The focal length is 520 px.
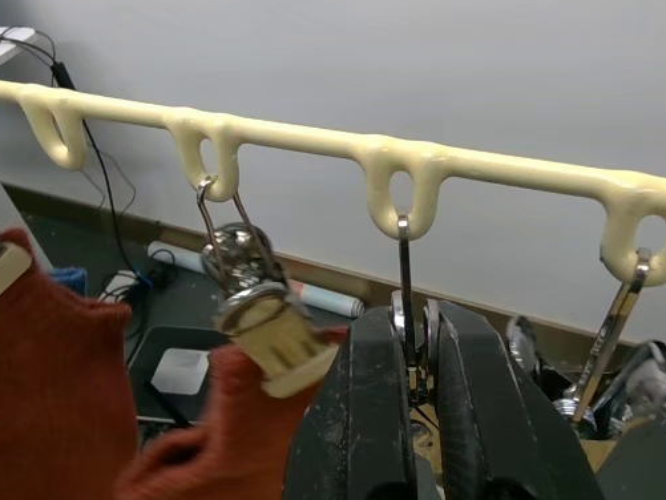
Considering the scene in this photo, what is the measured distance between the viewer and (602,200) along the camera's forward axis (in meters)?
0.10

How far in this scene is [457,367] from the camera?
7.6 cm

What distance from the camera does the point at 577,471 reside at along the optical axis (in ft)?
0.20

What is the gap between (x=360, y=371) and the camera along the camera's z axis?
75mm

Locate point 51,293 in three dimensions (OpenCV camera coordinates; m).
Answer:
(-0.112, 0.017, 0.213)

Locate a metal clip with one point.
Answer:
(404, 262)

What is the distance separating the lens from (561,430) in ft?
0.21

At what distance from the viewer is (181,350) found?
1042 mm

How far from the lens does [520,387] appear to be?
0.234ft

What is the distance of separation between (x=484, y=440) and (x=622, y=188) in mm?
63

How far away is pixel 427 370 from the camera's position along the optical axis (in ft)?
0.31

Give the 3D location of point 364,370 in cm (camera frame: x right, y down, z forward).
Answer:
(0.5, 1.8, 7.5)
